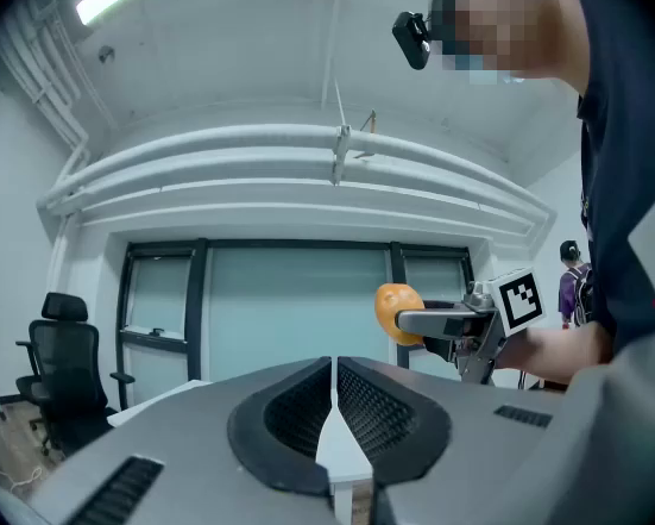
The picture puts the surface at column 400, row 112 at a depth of five feet.
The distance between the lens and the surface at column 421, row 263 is five feet.
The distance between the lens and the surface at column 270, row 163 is three feet.
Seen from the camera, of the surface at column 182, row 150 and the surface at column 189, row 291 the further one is the surface at column 189, row 291.
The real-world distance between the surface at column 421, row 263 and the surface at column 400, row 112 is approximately six feet.
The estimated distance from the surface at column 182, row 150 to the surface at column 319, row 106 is five feet.
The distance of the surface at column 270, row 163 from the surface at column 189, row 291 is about four feet.
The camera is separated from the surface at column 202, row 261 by five feet.
